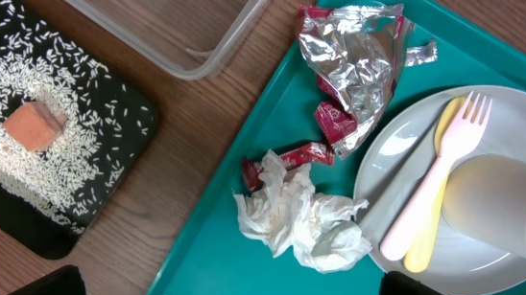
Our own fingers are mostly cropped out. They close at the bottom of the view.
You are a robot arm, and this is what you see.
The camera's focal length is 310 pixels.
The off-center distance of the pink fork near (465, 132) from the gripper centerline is 19 cm right.
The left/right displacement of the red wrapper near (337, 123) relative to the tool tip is 8 cm right.
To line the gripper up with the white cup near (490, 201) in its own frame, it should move 19 cm right and 5 cm down.
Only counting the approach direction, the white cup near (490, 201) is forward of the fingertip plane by 13 cm.
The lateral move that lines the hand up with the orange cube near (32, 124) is 18 cm left.
